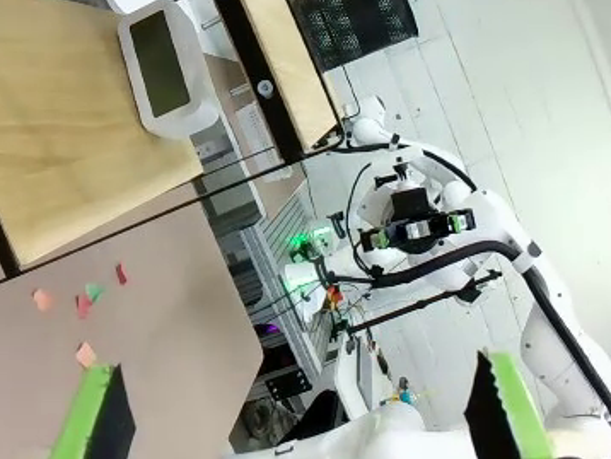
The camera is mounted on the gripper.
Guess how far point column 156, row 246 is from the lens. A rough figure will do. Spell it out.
Ninety centimetres
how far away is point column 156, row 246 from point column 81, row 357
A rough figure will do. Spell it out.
Thirty centimetres
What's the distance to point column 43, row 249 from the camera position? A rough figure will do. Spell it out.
Thirty-six centimetres
